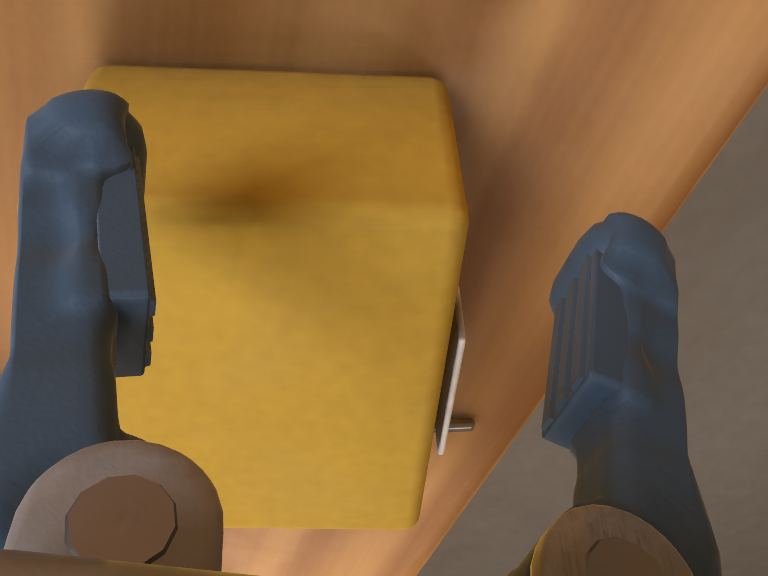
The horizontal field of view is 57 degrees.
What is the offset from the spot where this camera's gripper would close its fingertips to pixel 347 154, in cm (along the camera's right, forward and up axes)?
(-0.5, 2.9, 1.4)

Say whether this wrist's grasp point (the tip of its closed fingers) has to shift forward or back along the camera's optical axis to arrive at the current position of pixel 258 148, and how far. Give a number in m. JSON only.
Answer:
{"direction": "forward", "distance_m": 0.029}

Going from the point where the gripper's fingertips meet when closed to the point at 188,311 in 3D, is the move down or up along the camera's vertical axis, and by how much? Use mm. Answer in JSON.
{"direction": "down", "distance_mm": 19}

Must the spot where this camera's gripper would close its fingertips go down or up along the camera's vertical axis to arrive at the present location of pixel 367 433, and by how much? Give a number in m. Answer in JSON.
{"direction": "down", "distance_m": 0.053}

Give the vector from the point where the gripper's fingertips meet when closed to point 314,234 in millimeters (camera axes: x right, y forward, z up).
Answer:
(-11, 18, -4)

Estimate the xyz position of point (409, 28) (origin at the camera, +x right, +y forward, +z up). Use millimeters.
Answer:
(6, 173, 63)

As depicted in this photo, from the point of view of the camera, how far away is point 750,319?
4.285 feet

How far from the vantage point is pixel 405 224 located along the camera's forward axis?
13.9cm

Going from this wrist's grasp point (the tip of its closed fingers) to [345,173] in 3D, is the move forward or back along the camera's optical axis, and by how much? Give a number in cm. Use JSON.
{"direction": "forward", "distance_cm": 2.4}

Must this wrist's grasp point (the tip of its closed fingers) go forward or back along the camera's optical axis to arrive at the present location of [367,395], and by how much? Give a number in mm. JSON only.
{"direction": "forward", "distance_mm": 54}

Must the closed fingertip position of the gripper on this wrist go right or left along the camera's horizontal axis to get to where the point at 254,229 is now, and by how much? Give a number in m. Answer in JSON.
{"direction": "left", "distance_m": 0.023}

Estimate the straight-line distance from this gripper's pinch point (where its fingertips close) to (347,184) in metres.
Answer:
0.022

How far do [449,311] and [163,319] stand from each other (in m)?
0.063

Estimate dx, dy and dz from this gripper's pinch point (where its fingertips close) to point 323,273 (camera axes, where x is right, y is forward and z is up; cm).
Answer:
(-1.0, 2.5, -1.1)

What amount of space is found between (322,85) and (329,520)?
0.429 ft

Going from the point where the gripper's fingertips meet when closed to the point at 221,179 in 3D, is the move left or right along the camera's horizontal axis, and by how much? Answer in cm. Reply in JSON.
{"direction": "left", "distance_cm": 3.0}

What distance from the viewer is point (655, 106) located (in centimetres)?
18.8

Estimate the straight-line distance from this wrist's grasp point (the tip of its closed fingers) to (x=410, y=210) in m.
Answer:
0.019

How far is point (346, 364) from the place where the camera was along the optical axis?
6.60 inches
